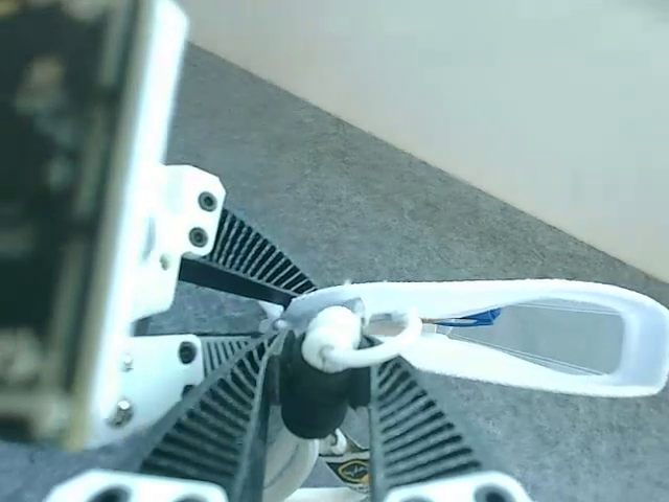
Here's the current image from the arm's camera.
Operator: How far into the scene is the point at (569, 229), counting from the camera?
Robot: 49.9 centimeters
Operator: distance camera the point at (407, 407)
Robot: 9.5 centimeters
Operator: distance from camera to the point at (341, 36)?
Robot: 49.4 centimeters
Operator: Depth estimate for the point at (162, 186), please.
Robot: 12.5 centimeters
Operator: which one is more distant the point at (206, 430) or the point at (302, 411)
Robot: the point at (302, 411)
Operator: If you measured straight from the point at (162, 186) to the point at (569, 229) with a ruler, what would you get?
Robot: 46.9 centimeters
Operator: Where along the depth axis is the point at (259, 368), counting from the camera?
Robot: 10.7 centimeters
